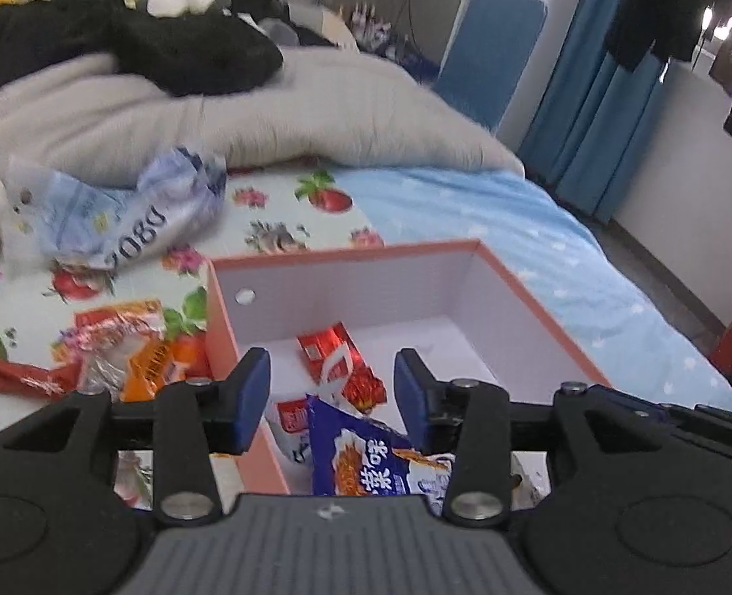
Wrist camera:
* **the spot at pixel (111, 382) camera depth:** 15.2 inches
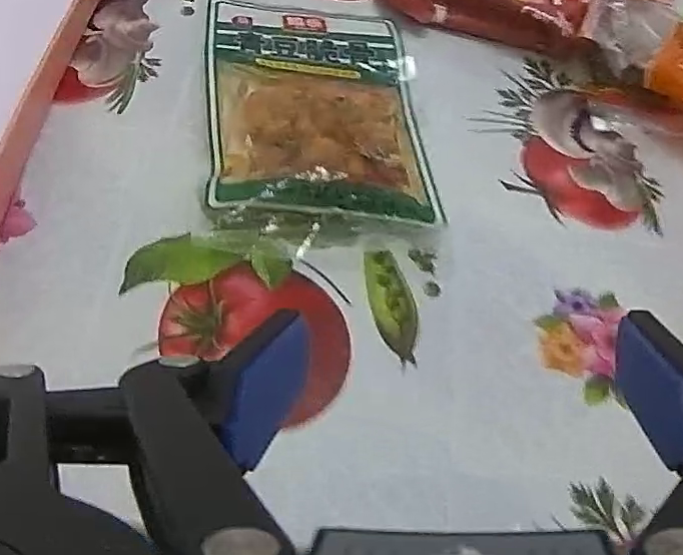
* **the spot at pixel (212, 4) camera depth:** 14.4 inches
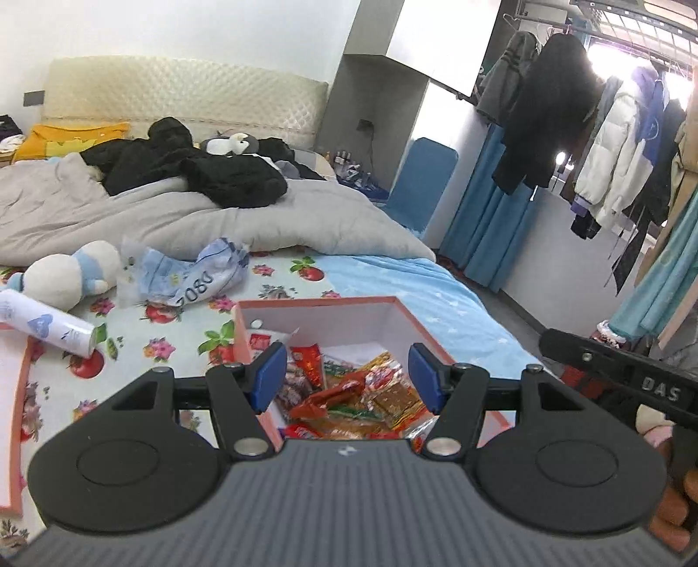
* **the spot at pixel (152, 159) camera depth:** 33.9 inches
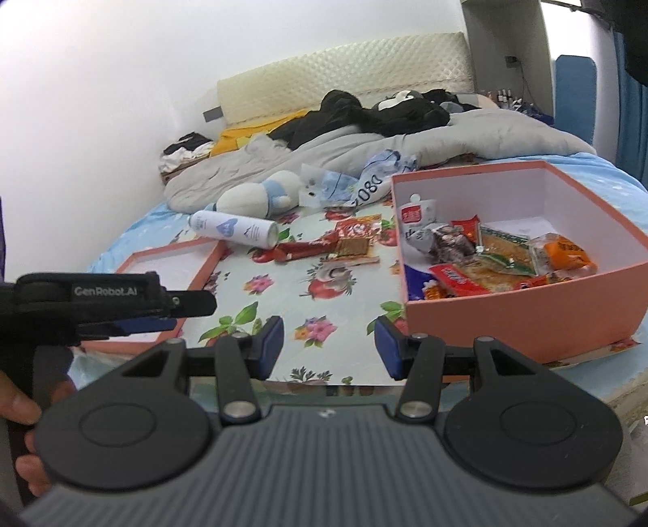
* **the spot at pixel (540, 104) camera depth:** 58.8 inches
